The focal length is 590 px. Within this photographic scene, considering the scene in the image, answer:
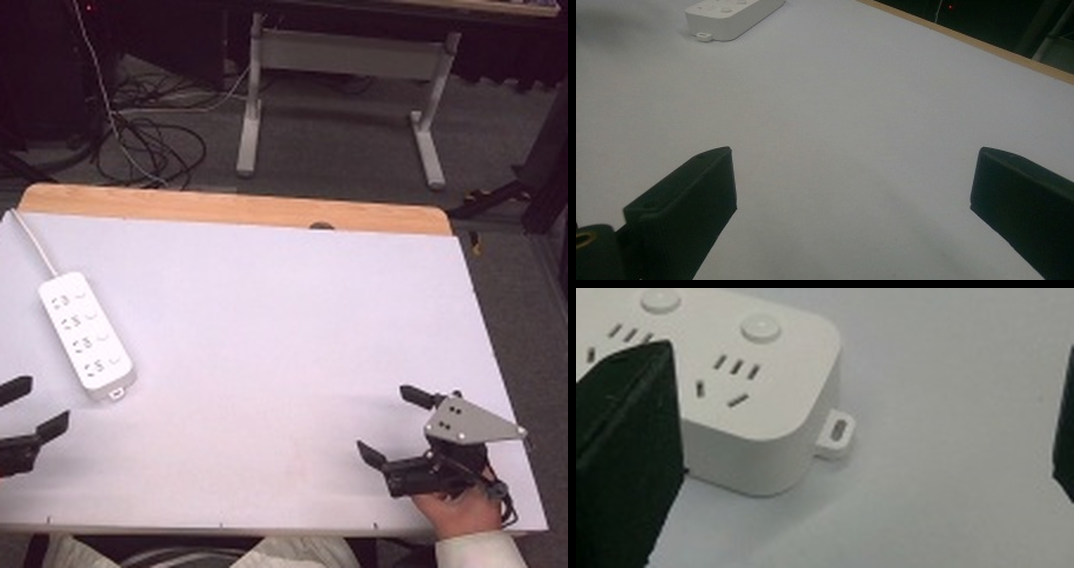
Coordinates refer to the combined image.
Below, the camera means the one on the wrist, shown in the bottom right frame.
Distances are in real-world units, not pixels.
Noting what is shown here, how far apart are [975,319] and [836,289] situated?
0.07 meters

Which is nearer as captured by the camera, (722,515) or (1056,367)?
(722,515)

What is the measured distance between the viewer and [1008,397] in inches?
9.80

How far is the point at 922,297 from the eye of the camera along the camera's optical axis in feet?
0.96

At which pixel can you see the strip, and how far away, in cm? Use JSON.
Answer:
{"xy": [582, 337], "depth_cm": 20.9}

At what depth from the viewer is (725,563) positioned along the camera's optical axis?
19.0cm

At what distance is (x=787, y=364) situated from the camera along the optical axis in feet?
0.69

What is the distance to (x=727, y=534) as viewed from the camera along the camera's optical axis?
0.647ft

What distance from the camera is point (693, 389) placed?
0.20 meters

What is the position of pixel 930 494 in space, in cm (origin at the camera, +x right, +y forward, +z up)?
(3.8, 21.3, -2.4)

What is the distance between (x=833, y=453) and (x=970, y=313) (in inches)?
4.64

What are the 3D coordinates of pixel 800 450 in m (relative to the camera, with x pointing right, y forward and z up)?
(-0.008, 0.201, -0.008)

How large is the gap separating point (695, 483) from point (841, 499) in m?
0.05

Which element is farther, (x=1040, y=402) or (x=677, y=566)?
(x=1040, y=402)

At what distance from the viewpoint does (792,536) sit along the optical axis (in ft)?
0.65

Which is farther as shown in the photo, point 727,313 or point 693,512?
point 727,313

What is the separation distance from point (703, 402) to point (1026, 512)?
0.395 ft

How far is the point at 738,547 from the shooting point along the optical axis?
194 millimetres
